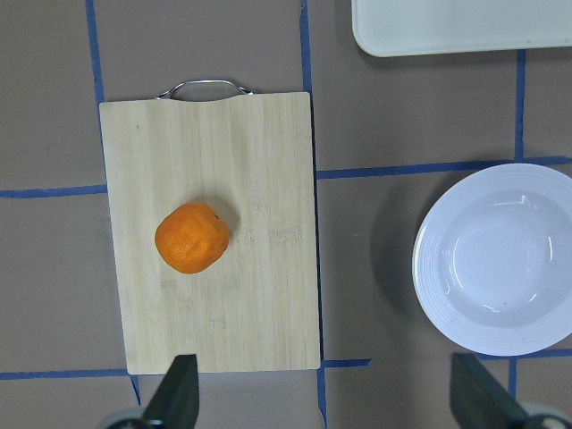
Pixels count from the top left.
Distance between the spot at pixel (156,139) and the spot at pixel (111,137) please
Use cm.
5.2 centimeters
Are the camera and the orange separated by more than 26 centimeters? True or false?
True
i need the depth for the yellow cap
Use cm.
Not in this picture
